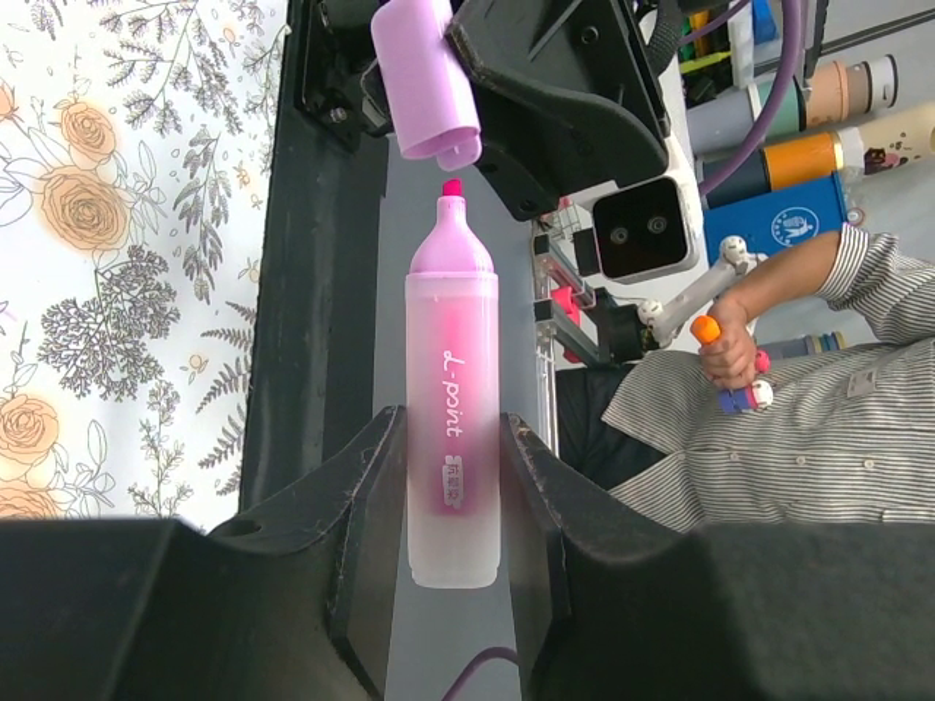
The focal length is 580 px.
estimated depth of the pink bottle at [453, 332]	13.9 cm
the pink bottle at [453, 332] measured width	2.3 cm
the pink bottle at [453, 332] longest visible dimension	10.2 cm
